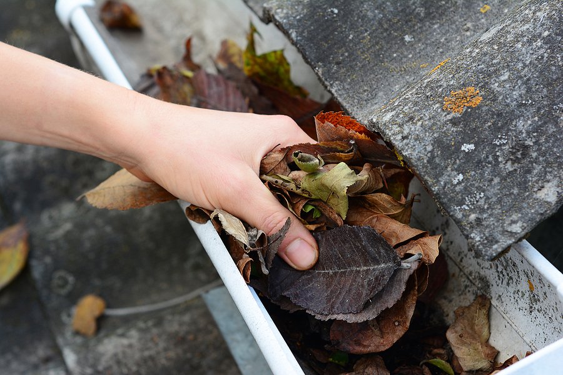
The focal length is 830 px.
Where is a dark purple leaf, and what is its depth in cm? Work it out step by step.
Location: (338, 272)
Endpoints: (271, 296), (395, 251)
Size in the image = sqrt((395 - 271)^2 + (296 - 251)^2) = 132 px
Physical size: about 6.6 cm
Depth = focal length * physical size / size in the image = 830 * 6.6 / 132 = 41.5 cm
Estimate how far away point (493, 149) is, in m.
0.395
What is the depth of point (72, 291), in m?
0.703
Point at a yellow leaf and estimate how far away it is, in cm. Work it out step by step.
Location: (126, 193)
Endpoints: (79, 197), (175, 197)
Size in the image = 175 - 79 = 96 px
Physical size: about 5.7 cm
Depth = focal length * physical size / size in the image = 830 * 5.7 / 96 = 49.3 cm
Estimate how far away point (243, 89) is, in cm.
57.4
